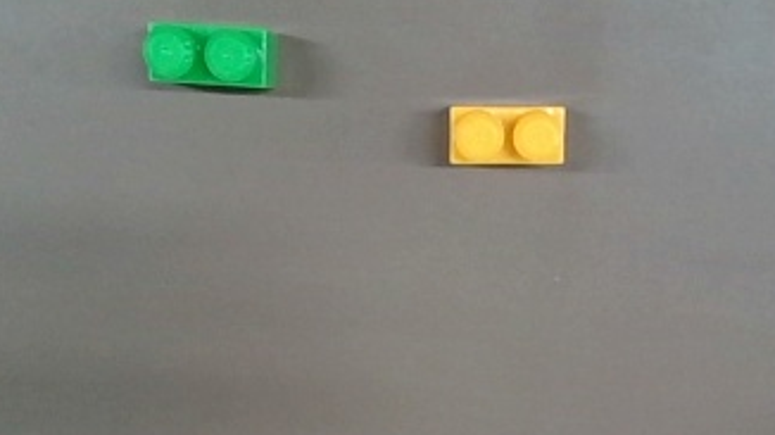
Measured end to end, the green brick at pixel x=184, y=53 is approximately 0.068 meters.
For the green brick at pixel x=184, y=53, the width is 0.032 meters.
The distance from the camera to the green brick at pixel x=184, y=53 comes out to 0.484 meters.
